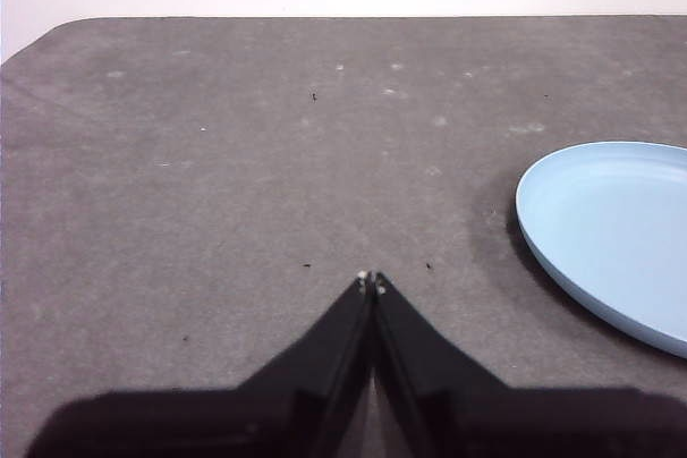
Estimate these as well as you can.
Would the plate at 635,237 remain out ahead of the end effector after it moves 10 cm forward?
yes
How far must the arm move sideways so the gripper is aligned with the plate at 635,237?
right: 0.168 m
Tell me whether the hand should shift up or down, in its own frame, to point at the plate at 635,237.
down
